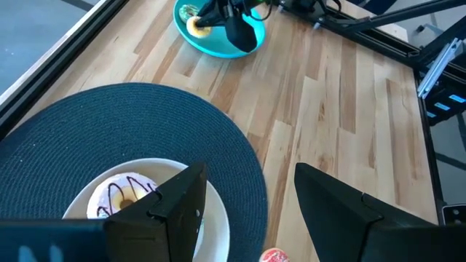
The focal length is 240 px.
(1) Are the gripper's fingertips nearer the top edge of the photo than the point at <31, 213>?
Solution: yes
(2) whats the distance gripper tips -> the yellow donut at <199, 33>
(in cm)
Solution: 44.2
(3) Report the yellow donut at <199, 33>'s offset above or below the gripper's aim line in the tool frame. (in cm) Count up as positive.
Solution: 8.5
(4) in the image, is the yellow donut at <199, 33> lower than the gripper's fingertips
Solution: no
